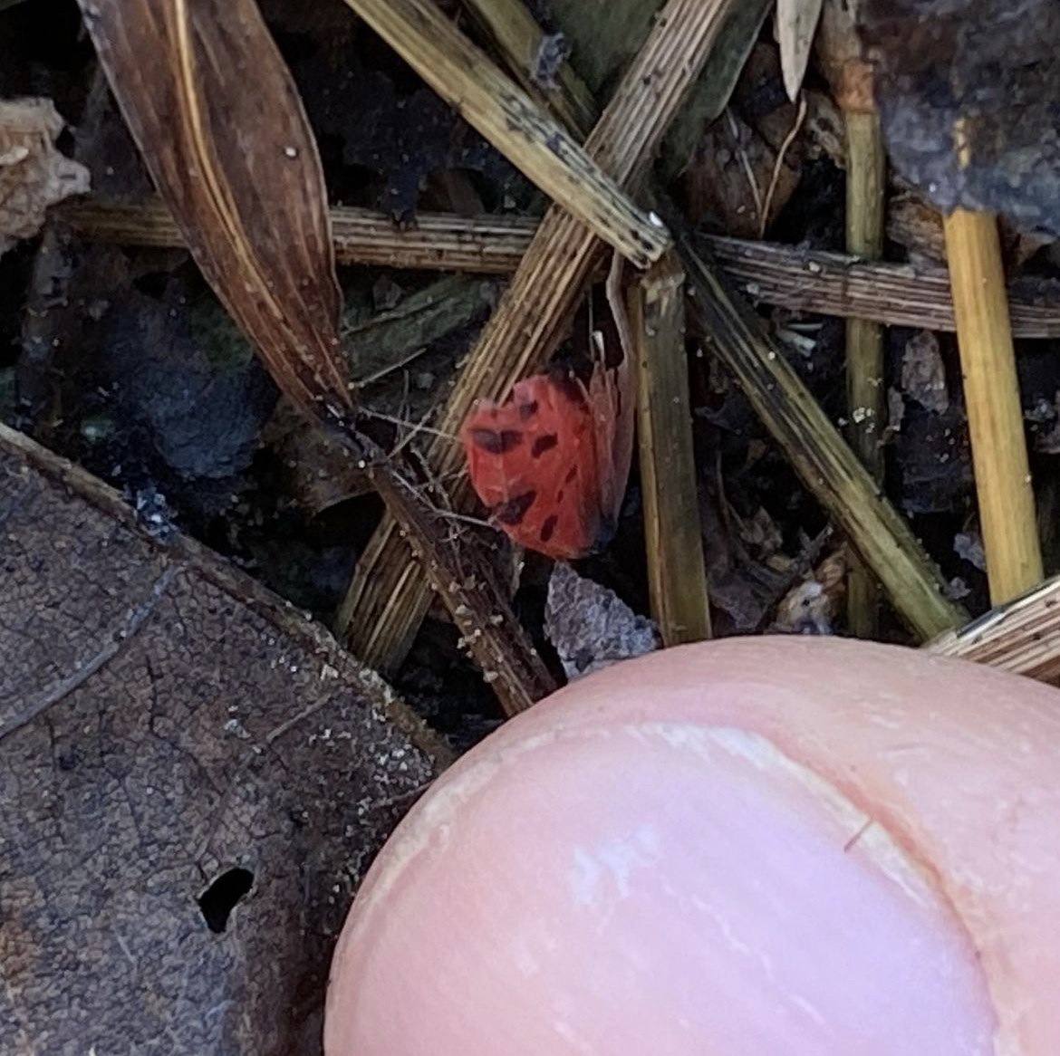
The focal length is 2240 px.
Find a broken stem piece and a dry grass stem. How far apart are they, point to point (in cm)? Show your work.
Broken stem piece: pixel (864, 338), depth ≈ 5.4 cm
Dry grass stem: pixel (993, 406), depth ≈ 5.3 cm
Gap in the image plane ≈ 0.3 cm
Depth gap = 5.4 - 5.3 = 0.1 cm
Straight-line distance = √(gap in the image plane² + depth gap²) = √(0.3² + 0.1²) = 0.3 cm
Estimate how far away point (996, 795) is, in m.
0.043
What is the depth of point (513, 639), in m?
0.054
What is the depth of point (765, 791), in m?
0.043
